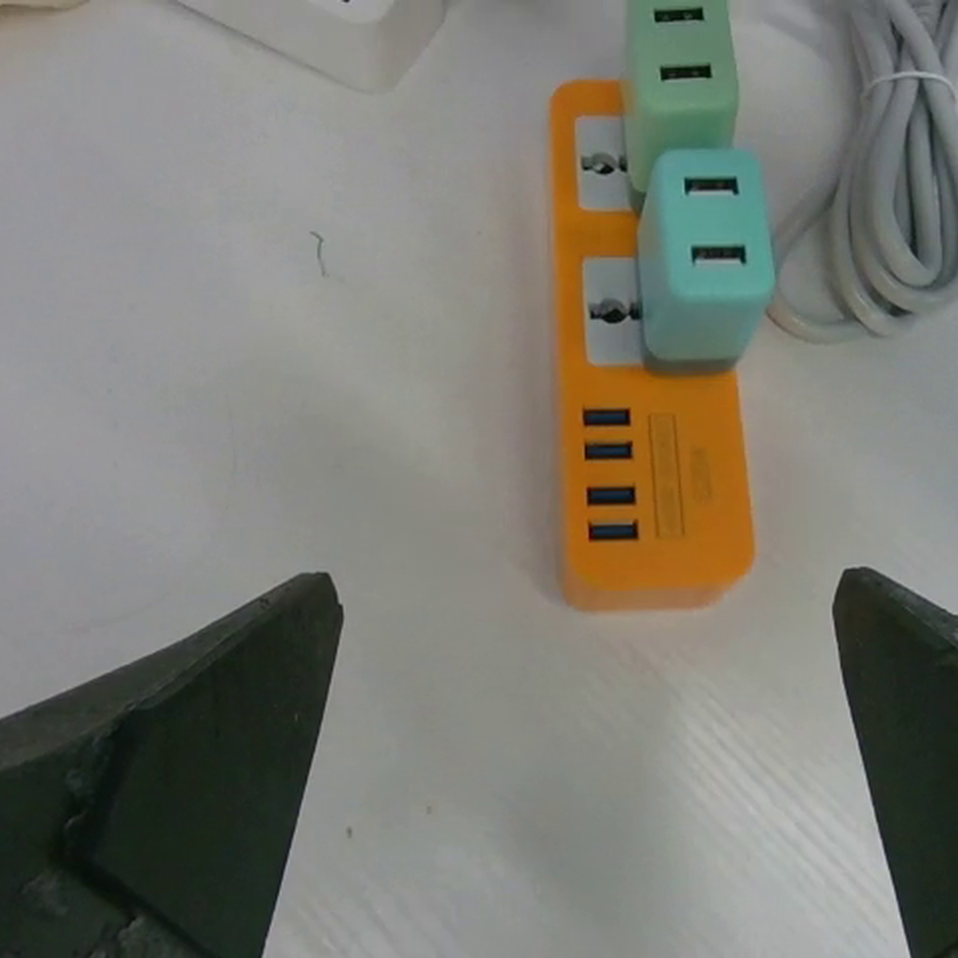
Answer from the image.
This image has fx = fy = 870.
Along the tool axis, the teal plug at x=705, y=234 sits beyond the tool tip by nine centimetres.
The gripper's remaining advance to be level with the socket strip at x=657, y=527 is five centimetres.
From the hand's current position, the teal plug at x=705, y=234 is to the right.
